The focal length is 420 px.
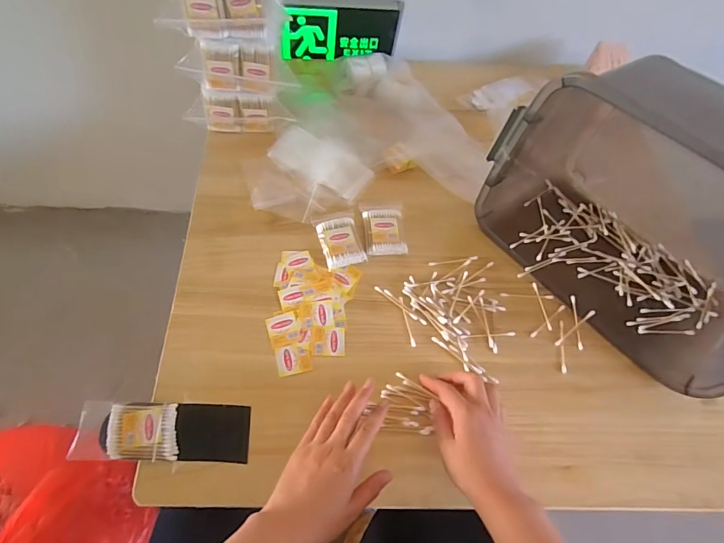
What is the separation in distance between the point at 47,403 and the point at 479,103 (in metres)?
1.212

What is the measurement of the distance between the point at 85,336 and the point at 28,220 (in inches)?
13.86

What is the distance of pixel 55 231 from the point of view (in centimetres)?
109.8

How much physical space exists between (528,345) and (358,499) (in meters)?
0.301

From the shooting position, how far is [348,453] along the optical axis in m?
0.419

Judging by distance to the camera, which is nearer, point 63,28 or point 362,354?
point 362,354

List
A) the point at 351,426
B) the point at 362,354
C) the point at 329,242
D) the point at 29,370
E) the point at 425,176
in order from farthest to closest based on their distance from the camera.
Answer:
the point at 29,370 > the point at 425,176 > the point at 329,242 > the point at 362,354 > the point at 351,426

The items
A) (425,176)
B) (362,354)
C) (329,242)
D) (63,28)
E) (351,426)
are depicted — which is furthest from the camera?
(63,28)

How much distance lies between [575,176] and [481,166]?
0.495 feet

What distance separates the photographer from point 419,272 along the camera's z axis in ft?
1.981

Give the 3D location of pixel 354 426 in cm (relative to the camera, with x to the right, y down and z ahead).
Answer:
(-0.9, 16.5, 44.3)

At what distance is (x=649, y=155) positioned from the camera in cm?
68.7

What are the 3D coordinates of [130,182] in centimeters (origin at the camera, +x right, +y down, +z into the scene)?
(-86.8, -33.3, 148.2)

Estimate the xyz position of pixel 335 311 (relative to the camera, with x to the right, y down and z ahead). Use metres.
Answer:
(-0.037, 0.055, 0.561)

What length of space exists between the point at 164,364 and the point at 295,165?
1.179 ft

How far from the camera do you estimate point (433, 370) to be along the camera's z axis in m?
0.534

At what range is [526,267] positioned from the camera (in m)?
0.612

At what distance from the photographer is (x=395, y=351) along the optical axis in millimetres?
543

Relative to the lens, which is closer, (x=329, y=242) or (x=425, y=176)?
(x=329, y=242)

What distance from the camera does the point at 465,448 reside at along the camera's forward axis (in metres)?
0.425

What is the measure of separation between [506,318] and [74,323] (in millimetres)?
1117

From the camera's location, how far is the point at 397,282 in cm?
58.9

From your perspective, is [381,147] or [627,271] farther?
[381,147]
